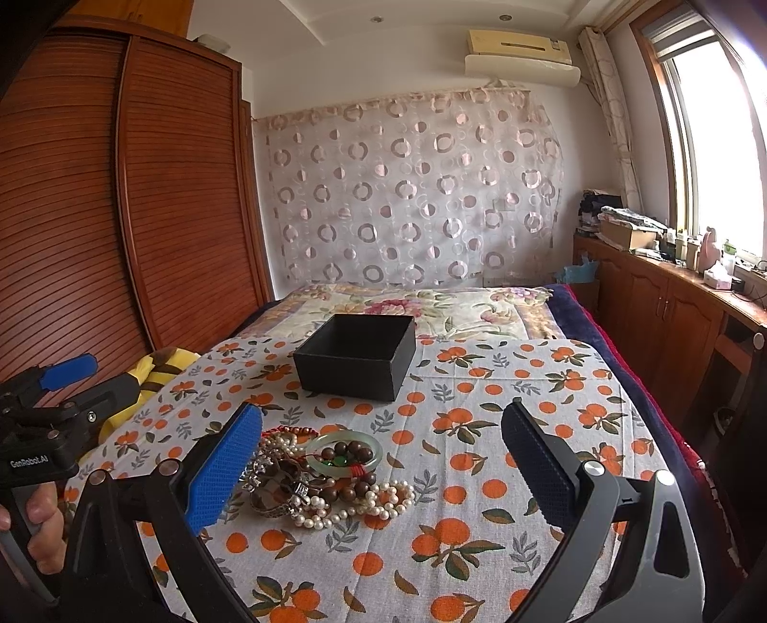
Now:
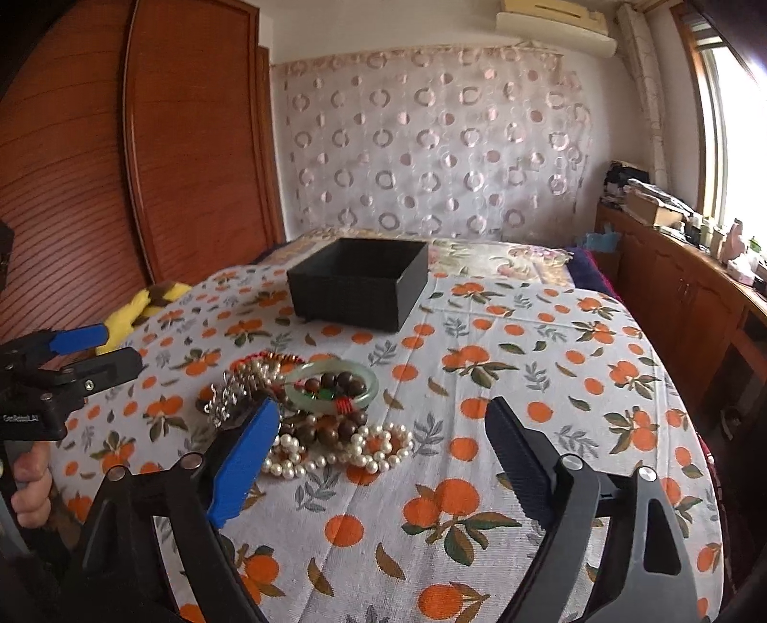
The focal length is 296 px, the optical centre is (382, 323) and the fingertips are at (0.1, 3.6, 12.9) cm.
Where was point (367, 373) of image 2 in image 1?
[372, 441]
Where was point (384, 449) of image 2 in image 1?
[392, 501]
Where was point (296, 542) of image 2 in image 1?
[331, 576]
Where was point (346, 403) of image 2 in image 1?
[359, 468]
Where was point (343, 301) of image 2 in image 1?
[345, 378]
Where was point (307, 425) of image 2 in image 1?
[328, 487]
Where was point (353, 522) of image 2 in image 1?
[374, 557]
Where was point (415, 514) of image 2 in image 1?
[421, 547]
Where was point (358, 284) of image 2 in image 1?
[357, 365]
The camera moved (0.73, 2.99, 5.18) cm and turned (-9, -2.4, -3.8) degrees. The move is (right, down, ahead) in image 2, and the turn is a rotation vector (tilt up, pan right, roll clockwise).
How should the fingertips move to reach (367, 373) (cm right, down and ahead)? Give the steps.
In image 1: (372, 441)
Lens distortion: too large to triangulate
Estimated depth ≈ 23.8 cm
Right of the camera = (x − centre x) × depth / focal length = (367 − 382) × 23.8 / 296 = -1.2 cm
Down from the camera = (y − centre y) × depth / focal length = (373 − 323) × 23.8 / 296 = 4.0 cm
Offset = (right, down, depth) − fingertips = (-1.2, 4.0, 23.8) − (0.1, 3.6, 12.9) = (-1.3, 0.4, 10.9) cm
If I closed now, would that point be between the fingertips? no
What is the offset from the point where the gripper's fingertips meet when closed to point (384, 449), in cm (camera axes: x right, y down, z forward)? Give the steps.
In image 1: (392, 501)
Lens distortion: too large to triangulate
Estimated depth ≈ 17.4 cm
Right of the camera ≈ 0.1 cm
Down from the camera ≈ 8.0 cm
Offset = (right, down, depth) − fingertips = (0.1, 8.0, 17.4) − (0.1, 3.6, 12.9) = (0.0, 4.4, 4.5) cm
If I closed now, would that point be between the fingertips? no
